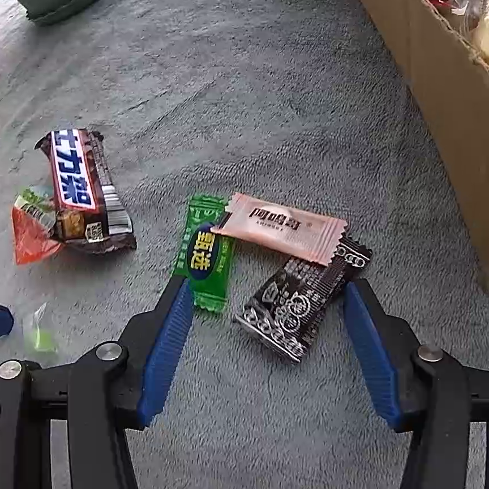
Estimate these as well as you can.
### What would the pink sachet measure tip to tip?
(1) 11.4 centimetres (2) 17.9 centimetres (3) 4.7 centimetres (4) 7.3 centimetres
3

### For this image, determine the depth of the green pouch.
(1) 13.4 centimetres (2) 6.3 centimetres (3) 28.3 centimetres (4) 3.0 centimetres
1

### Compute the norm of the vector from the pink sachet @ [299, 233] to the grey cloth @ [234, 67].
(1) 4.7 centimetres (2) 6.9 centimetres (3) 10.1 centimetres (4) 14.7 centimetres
3

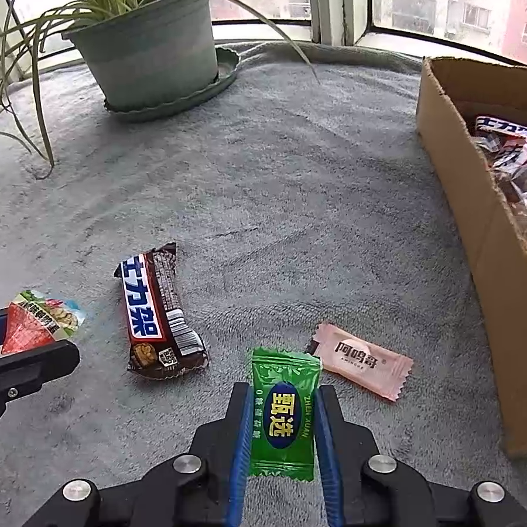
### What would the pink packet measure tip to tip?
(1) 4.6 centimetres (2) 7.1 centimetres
1

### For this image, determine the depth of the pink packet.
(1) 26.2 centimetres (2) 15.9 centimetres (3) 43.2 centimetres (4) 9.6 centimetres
2

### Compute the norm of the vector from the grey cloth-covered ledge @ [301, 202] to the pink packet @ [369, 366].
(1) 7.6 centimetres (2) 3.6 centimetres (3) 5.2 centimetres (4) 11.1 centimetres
4

